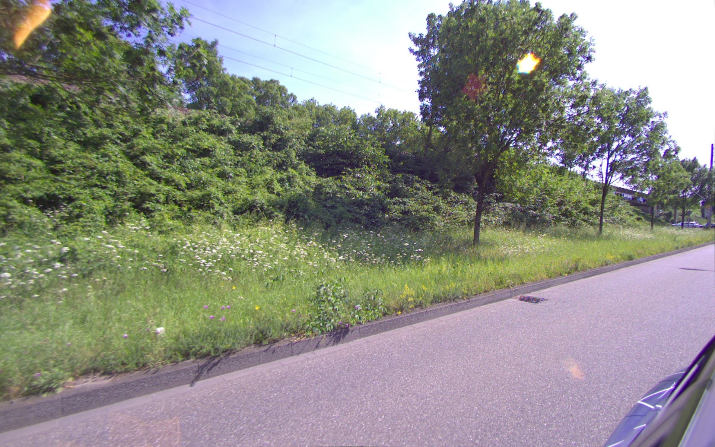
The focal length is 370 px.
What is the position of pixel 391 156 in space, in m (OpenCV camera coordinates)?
(2.28, -3.51, 21.45)

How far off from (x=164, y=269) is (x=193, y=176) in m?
6.22

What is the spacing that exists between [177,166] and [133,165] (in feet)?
4.07

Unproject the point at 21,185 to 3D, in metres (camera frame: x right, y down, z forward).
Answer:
(-8.32, -0.81, 9.29)

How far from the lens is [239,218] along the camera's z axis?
1027cm

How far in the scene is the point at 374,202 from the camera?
14.5 m

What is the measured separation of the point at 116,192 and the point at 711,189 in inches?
2160

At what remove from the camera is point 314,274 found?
6916 millimetres

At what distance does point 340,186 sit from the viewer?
623 inches

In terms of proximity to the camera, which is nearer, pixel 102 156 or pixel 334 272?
pixel 334 272

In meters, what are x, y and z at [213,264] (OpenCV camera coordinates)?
(-2.59, 0.81, 6.85)

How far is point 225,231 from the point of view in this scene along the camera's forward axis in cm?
904

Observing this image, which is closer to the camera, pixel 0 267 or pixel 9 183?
pixel 0 267

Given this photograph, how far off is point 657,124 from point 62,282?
87.6ft

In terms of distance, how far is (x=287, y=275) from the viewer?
6.99 metres

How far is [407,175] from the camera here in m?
20.5

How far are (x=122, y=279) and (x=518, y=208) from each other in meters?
22.9

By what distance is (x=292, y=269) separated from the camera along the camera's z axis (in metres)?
7.09

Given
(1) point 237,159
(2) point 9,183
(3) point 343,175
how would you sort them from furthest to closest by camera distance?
(3) point 343,175
(1) point 237,159
(2) point 9,183

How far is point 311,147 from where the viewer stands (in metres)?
16.4

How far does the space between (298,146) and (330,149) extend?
171cm

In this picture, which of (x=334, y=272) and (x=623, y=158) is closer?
(x=334, y=272)

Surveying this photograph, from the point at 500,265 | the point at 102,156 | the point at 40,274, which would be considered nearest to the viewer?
the point at 40,274
